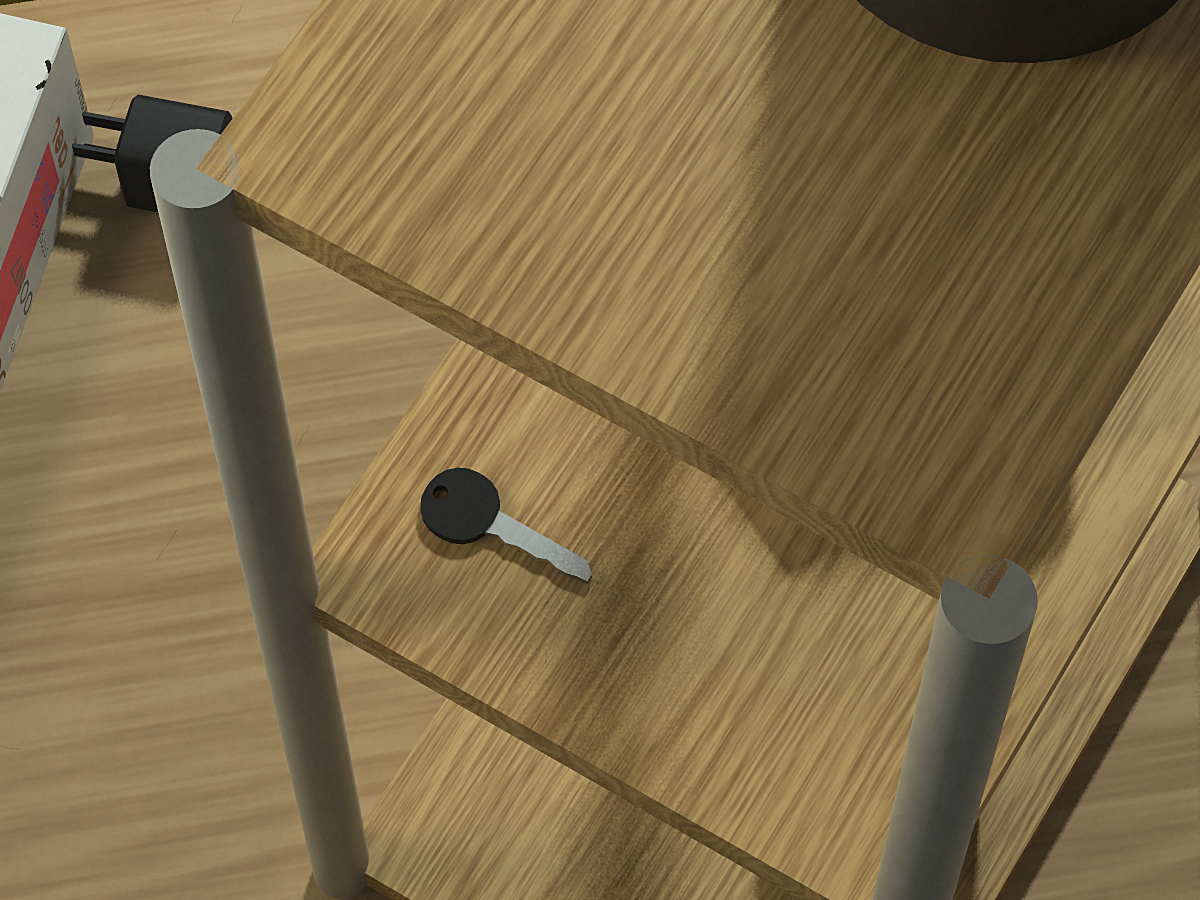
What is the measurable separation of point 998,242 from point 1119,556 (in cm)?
22.2

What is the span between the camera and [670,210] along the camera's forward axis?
0.70 metres

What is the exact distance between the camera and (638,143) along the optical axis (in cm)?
70.3

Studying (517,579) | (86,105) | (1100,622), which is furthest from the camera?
(86,105)

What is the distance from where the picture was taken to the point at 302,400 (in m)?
1.17

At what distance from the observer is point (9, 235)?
114.1 cm

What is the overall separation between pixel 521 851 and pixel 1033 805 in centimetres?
16.1

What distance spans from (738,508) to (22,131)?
13.42 inches

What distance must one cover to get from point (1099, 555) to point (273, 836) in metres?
0.32

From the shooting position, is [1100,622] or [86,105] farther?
[86,105]

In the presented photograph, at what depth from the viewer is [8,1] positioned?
5.979ft

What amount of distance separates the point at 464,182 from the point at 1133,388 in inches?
10.96

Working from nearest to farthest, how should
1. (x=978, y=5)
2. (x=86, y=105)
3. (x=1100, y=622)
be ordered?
(x=978, y=5)
(x=1100, y=622)
(x=86, y=105)

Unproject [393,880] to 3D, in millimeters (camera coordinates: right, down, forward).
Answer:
(-64, 134, 1085)

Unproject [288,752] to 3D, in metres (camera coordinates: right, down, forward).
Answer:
(-0.088, 0.085, 0.986)

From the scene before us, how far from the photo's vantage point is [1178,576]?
112.9 cm

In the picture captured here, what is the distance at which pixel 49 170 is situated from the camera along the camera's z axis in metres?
1.17

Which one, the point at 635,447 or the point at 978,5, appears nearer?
the point at 978,5

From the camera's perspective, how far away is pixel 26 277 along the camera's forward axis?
1.17m

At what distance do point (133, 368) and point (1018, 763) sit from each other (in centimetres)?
32.4

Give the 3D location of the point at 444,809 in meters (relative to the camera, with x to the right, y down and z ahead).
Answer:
(-0.049, 0.113, 1.095)

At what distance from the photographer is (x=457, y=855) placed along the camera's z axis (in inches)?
42.85

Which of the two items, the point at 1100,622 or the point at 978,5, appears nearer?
the point at 978,5
